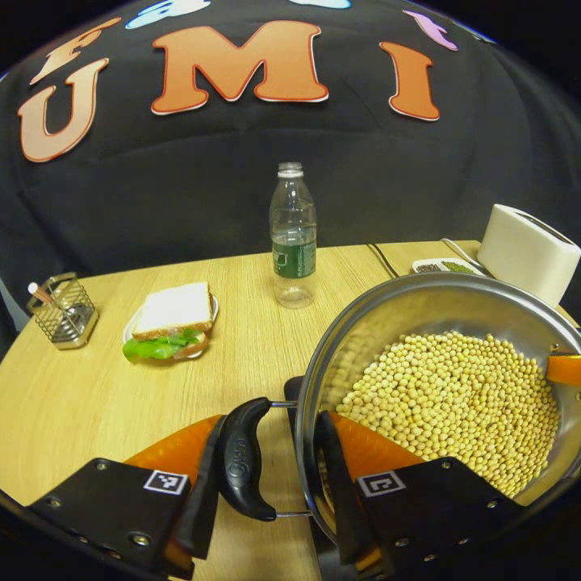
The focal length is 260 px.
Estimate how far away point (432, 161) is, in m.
0.421
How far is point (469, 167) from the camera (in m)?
0.423
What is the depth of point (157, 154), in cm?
41.2
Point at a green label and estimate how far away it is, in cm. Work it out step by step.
Pixel: (291, 257)
Edge pixels: (273, 260), (315, 260)
Apparent size = 315 - 273 = 42 px
True size ≈ 5.2 cm
Depth = focal length * true size / apparent size = 260 * 5.2 / 42 = 32.2 cm
